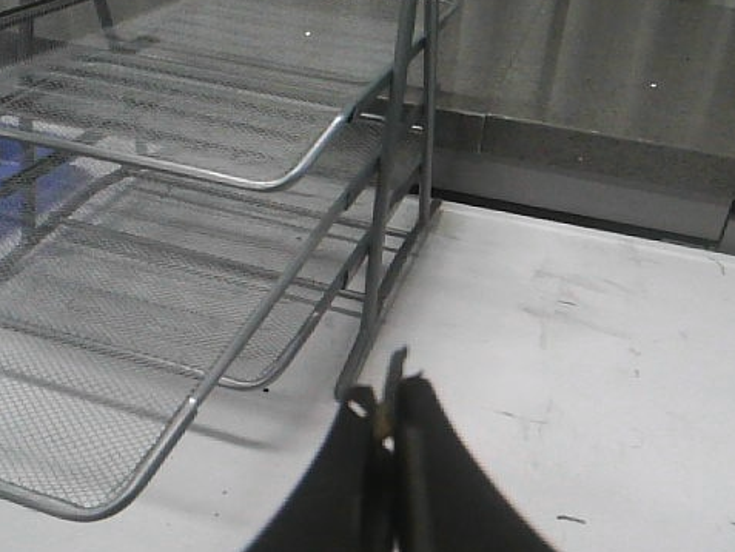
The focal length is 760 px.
Operator: What is the distance between the camera and point (584, 541)?
Robot: I'd estimate 41.8 centimeters.
Operator: How far back from the lens is point (595, 471)?
Robot: 45.9 centimeters, roughly.
Operator: dist point (173, 267) to point (275, 414)?
Robot: Estimated: 17.7 centimeters.
Operator: am i right that point (708, 378) is further from camera than point (11, 486)
Robot: Yep
Operator: What's nearer the camera in this picture, point (275, 414) or point (224, 259)?
Robot: Looks like point (275, 414).
Operator: Length of the straight line joining point (584, 541) and point (708, 378)?
Robot: roughly 18.5 centimeters
Operator: Depth to point (173, 267), please.
Robot: I'd say 59.8 centimeters.
